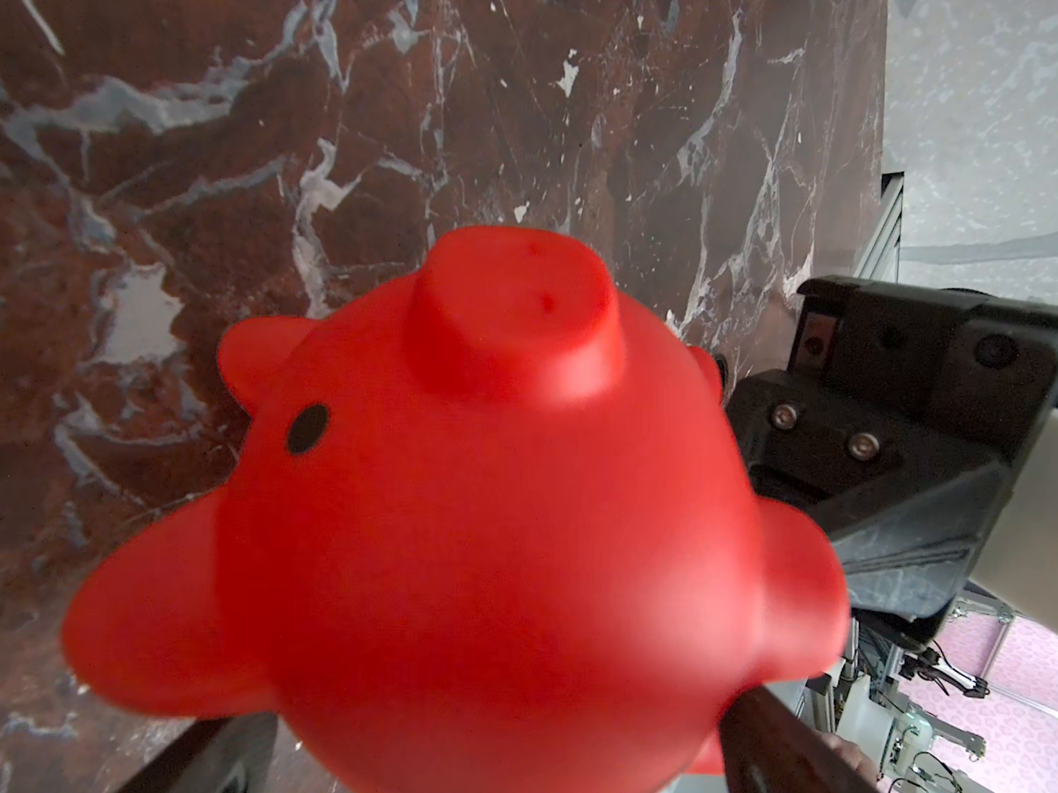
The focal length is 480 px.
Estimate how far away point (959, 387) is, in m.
0.120
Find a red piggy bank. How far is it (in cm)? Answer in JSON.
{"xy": [486, 568], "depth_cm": 6.2}
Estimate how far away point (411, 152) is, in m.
0.138
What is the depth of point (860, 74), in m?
0.383
